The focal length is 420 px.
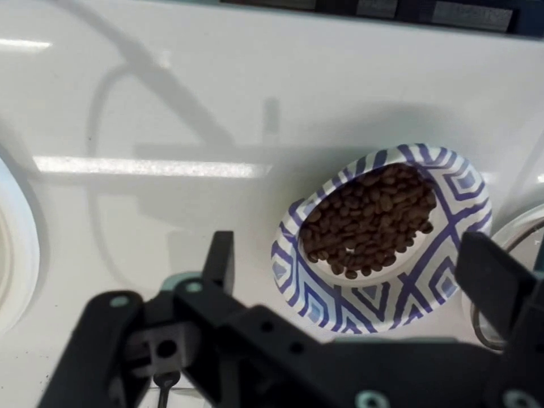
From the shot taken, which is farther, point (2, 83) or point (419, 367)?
point (2, 83)

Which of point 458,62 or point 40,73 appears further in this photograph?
point 458,62

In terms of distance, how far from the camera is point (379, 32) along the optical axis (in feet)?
0.799

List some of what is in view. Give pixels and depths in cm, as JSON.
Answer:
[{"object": "patterned bowl", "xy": [365, 308], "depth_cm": 31.6}]

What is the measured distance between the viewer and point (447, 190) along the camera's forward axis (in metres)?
0.284

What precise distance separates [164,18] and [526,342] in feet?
0.695

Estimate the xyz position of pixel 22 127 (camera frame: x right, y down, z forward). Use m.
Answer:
(-0.138, -0.042, 0.229)

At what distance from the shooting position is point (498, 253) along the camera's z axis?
0.138 metres

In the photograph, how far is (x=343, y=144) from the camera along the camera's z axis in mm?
271

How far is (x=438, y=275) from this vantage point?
311 mm

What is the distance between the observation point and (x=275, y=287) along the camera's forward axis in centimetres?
31.4

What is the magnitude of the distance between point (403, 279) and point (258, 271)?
114 mm

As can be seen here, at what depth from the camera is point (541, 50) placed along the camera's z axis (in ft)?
0.880

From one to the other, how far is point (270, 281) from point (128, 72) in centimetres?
17.3

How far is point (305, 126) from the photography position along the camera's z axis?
0.260 metres

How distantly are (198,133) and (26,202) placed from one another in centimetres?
10.6

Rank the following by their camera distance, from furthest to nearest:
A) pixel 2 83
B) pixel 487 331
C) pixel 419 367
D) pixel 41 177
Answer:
pixel 487 331, pixel 41 177, pixel 2 83, pixel 419 367

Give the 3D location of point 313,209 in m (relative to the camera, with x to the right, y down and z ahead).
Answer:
(0.027, 0.004, 0.278)
